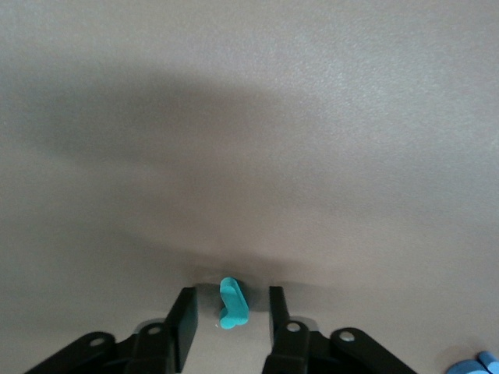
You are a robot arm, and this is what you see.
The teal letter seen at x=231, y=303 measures 13 millimetres across.
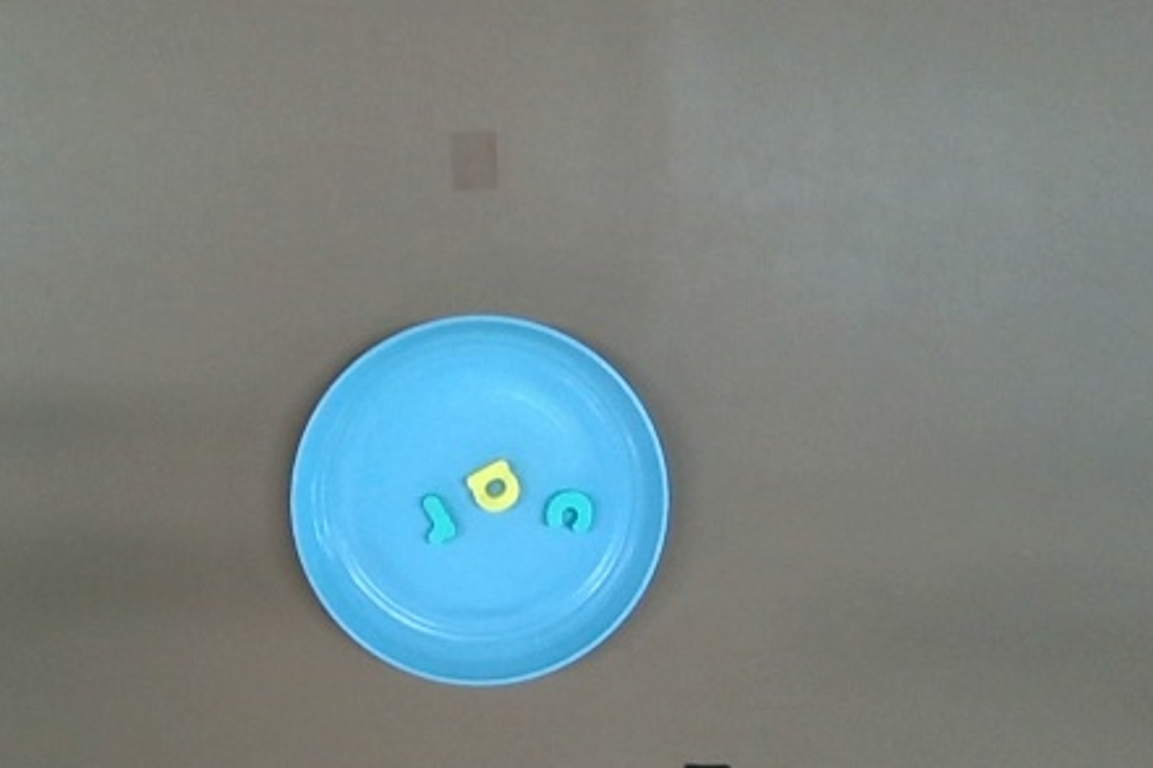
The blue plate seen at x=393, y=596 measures 199 millimetres across.
